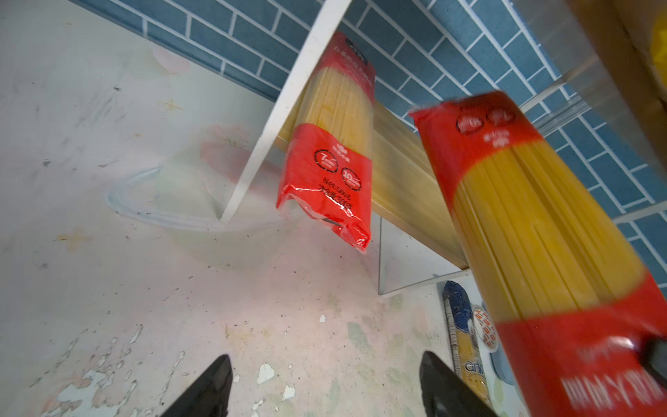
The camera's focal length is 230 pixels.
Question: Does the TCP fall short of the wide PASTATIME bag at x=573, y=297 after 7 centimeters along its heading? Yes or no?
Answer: No

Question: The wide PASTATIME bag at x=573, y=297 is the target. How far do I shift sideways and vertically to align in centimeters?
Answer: 12.9 centimeters to the right and 0.1 centimeters up

